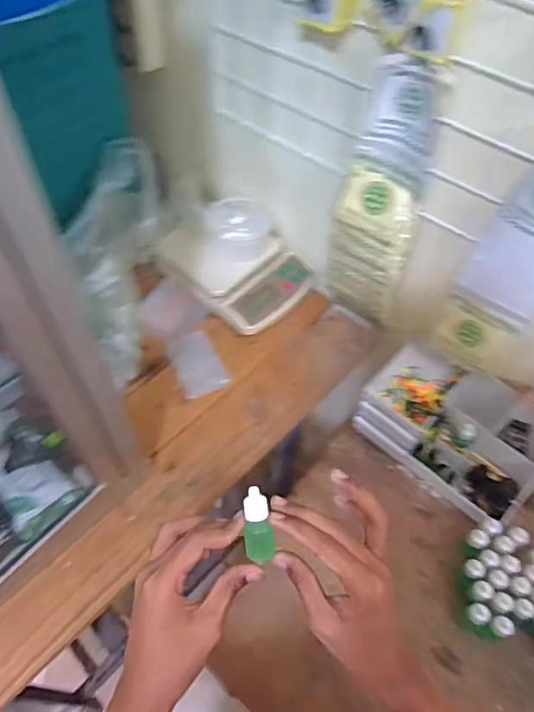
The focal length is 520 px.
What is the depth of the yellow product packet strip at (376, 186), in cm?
62.3
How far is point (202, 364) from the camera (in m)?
0.713
